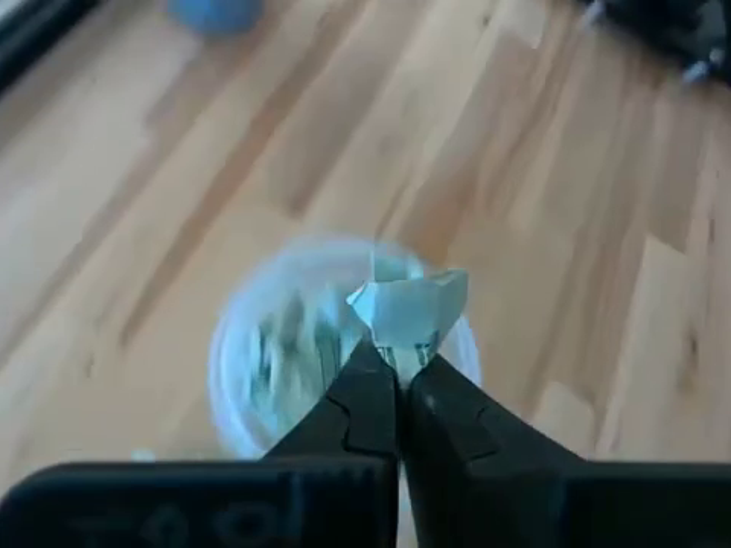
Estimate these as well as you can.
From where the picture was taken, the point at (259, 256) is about 0.282 m away.
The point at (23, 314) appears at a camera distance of 0.238 m.
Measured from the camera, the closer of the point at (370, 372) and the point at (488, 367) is the point at (370, 372).
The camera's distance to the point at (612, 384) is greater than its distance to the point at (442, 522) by 0.246 m.
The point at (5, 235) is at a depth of 0.249 m.
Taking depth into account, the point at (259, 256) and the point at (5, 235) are 0.131 m apart.
